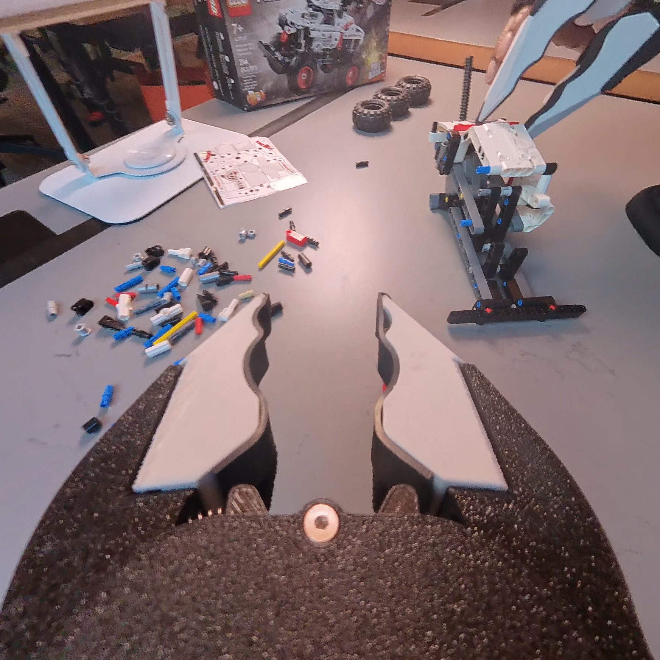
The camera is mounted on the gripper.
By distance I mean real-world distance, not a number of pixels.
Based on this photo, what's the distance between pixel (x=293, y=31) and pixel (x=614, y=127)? ~18.5 inches
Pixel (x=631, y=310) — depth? ~9.6 inches
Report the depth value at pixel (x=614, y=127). ~16.7 inches
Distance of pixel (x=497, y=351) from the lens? ~8.9 inches
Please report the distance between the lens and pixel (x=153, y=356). ~9.0 inches
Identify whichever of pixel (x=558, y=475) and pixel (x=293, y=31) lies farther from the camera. pixel (x=293, y=31)
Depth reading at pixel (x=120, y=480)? ~2.4 inches
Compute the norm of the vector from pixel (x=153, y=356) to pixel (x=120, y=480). ~7.5 inches
